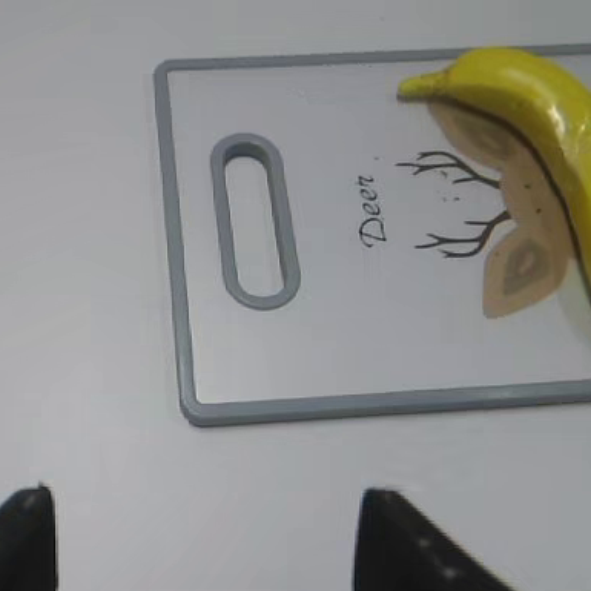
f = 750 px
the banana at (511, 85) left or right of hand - Right.
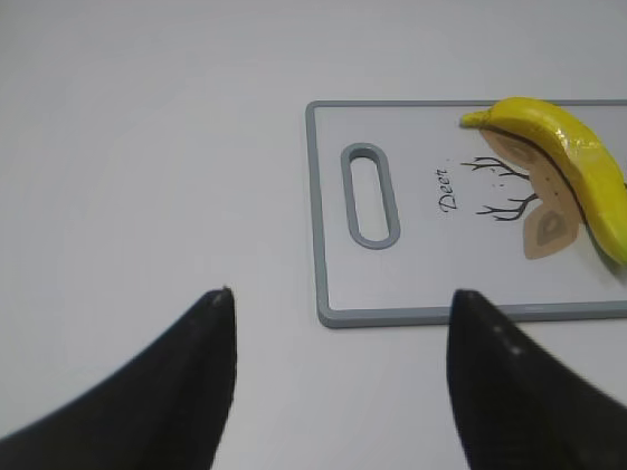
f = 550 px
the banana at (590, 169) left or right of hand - Right.
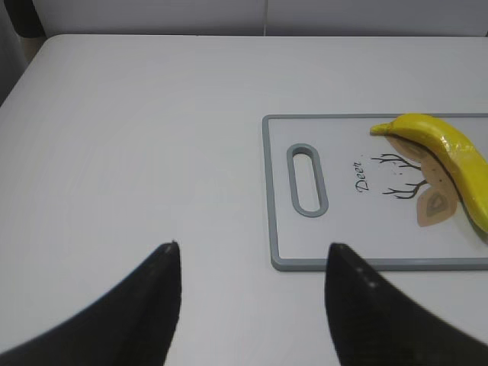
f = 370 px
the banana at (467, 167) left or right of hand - Right.
